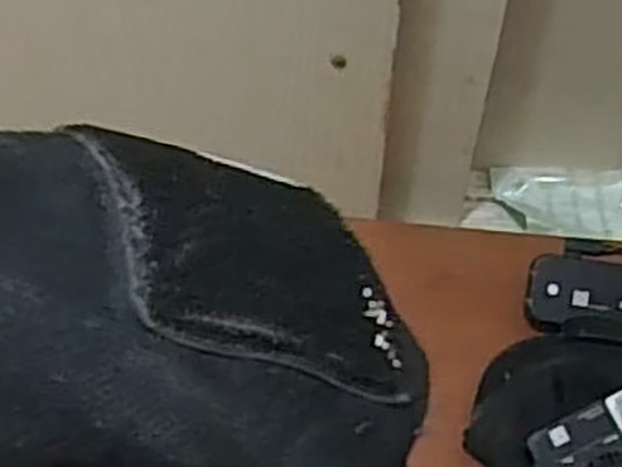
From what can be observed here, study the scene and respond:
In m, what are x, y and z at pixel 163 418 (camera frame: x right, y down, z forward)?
(-0.017, 0.022, 0.115)

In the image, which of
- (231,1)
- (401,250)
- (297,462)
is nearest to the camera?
(297,462)

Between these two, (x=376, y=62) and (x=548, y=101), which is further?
(x=548, y=101)

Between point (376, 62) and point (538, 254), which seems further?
point (538, 254)

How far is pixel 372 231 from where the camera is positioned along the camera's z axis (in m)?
0.706

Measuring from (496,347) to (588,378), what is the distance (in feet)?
0.244

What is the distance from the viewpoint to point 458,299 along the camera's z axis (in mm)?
676

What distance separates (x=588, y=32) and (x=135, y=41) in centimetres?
32.2

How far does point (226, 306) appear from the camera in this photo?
0.131 metres

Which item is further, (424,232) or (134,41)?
(424,232)

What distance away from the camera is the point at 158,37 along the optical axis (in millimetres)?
595

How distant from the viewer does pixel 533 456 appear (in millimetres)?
570

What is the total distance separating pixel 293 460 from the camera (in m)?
0.124

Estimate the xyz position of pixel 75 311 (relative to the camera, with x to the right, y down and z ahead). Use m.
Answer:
(-0.029, 0.009, 0.118)

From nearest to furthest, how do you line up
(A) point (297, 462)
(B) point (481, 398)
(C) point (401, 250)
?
(A) point (297, 462), (B) point (481, 398), (C) point (401, 250)

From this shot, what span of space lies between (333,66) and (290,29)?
0.038 metres

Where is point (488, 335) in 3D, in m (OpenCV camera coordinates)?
(0.123, 0.071, 0.662)

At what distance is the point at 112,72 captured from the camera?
2.041 ft

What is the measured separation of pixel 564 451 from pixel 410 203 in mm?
253

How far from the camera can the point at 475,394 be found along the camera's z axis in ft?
2.097

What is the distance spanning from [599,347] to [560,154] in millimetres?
213

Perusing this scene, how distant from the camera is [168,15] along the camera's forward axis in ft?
1.906

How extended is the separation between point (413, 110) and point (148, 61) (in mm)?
188
